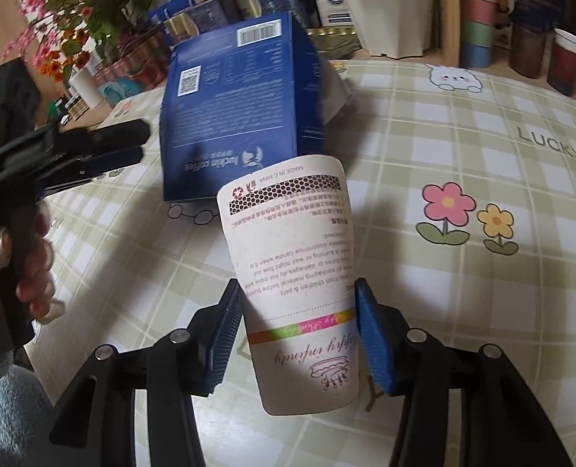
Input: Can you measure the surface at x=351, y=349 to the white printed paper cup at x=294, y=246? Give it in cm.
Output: about 4.9 centimetres
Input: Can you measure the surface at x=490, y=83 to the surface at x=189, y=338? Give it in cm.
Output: about 38.9 centimetres
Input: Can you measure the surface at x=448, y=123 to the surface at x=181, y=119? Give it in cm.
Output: about 24.0 centimetres
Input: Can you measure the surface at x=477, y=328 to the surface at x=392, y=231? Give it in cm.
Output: about 8.4 centimetres
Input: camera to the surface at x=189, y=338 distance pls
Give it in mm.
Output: about 78 millimetres
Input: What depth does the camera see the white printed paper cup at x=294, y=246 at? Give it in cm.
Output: about 10.6 centimetres
